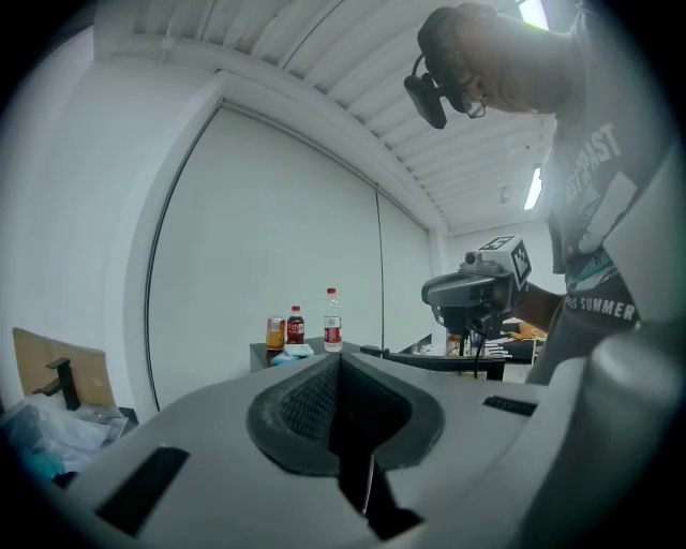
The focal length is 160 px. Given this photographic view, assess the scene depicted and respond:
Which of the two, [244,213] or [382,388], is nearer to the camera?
[382,388]

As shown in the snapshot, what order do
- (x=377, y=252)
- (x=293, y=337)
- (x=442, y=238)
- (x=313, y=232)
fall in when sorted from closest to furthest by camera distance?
(x=293, y=337)
(x=313, y=232)
(x=377, y=252)
(x=442, y=238)

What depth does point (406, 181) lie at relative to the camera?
1.913 m

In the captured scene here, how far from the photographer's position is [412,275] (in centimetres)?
211.9

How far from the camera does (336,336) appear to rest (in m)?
0.554

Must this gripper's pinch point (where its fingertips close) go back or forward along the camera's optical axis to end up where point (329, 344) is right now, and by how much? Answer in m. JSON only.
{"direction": "forward", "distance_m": 0.442}

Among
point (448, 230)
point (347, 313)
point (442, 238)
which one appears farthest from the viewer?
point (448, 230)

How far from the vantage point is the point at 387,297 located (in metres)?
1.641

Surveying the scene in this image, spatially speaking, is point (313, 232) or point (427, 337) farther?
point (427, 337)

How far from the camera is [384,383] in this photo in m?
0.070

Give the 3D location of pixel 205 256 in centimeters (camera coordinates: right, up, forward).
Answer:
(-69.7, 8.8, 67.5)

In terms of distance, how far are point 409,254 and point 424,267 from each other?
58.2 cm

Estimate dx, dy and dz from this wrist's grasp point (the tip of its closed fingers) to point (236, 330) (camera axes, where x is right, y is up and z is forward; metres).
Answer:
(-0.562, -0.244, 0.621)

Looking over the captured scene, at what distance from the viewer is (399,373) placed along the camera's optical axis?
0.077 meters

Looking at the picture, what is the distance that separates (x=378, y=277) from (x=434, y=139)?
170.4 cm

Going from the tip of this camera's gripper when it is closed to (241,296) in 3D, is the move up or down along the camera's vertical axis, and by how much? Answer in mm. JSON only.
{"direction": "down", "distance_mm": 66}

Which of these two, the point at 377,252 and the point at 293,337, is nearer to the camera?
the point at 293,337

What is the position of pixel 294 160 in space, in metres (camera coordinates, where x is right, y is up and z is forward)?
(-0.378, 0.892, 1.086)

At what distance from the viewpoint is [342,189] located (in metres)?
1.398

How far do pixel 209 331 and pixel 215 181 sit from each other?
0.829 m

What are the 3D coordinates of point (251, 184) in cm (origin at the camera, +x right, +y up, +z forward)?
(-56.9, 55.8, 85.7)

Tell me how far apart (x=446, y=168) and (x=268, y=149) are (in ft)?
7.177

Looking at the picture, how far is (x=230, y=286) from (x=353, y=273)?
2.947 feet

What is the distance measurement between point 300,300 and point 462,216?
3.562m

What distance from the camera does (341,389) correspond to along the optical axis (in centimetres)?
9.8

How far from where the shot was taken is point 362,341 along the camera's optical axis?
51.63 inches

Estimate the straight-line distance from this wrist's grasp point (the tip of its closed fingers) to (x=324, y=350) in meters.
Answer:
0.514
